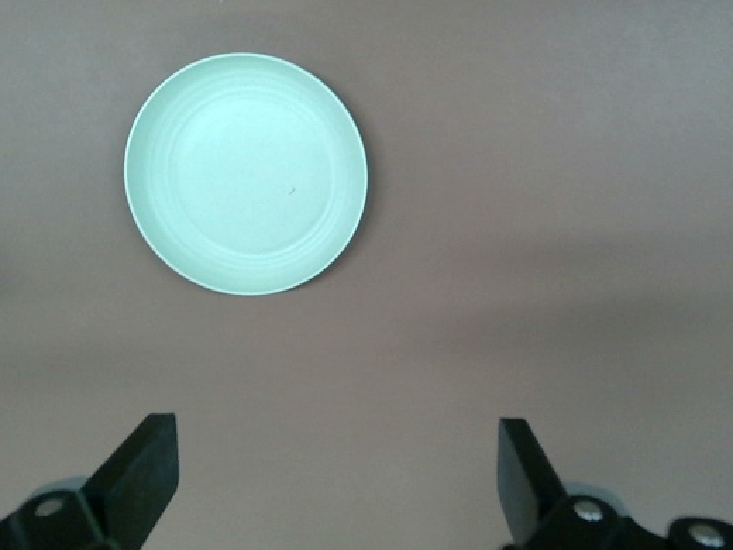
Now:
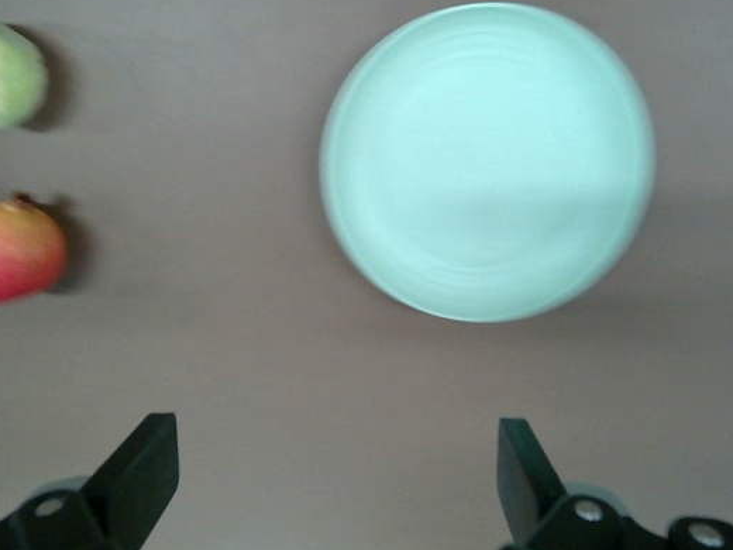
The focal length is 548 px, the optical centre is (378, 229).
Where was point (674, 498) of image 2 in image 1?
[444, 428]
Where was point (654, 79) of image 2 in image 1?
[374, 101]
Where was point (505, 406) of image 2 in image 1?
[301, 365]
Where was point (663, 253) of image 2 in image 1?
[402, 231]
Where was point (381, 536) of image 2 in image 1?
[216, 488]
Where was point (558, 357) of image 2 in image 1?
[336, 321]
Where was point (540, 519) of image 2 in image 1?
on the gripper
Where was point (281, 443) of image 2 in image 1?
[124, 415]
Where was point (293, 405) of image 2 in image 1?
[131, 381]
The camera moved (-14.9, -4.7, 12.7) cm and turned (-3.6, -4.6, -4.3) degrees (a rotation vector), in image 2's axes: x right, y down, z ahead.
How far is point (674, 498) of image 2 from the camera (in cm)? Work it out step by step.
In image 1: (444, 428)
Lens distortion: small
With the camera's turn undone = (444, 428) rotated by (3.6, 4.6, 4.3) degrees = (473, 398)
Disparity in x = 473 - 674 = -201 px
Pixels from centre = 473 - 378 = 95 px
Depth = (focal length × move right - pixels from centre × move ahead) / disparity = (548 × (-14.9) - 95 × 12.7) / (-201) = (-8165.2 - 1206.5) / (-201) = -9371.7 / (-201) = 46.6 cm
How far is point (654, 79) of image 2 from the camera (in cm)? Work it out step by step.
In image 1: (374, 101)
Lens distortion: small
With the camera's turn undone = (374, 101) rotated by (3.6, 4.6, 4.3) degrees = (429, 65)
Disparity in x = 429 - 654 = -225 px
Pixels from centre = 429 - 378 = 51 px
Depth = (focal length × move right - pixels from centre × move ahead) / disparity = (548 × (-14.9) - 51 × 12.7) / (-225) = (-8165.2 - 647.7) / (-225) = -8812.9 / (-225) = 39.2 cm
